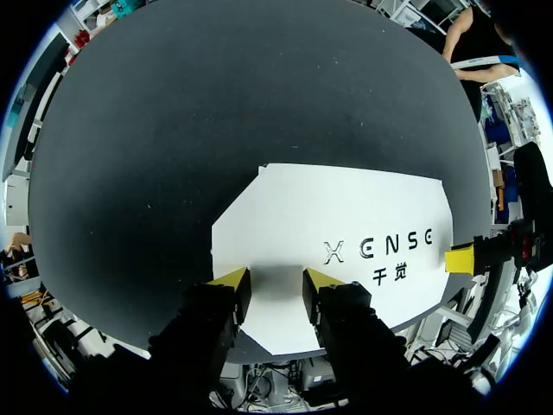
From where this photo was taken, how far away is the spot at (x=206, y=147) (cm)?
15.1 centimeters
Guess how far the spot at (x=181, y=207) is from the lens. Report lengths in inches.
5.7 inches
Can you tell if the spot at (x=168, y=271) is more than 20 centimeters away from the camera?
no
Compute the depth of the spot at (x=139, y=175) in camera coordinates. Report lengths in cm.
14.1 centimeters
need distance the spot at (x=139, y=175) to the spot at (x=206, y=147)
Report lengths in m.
0.076 meters
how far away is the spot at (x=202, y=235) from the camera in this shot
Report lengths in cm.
14.7 centimeters
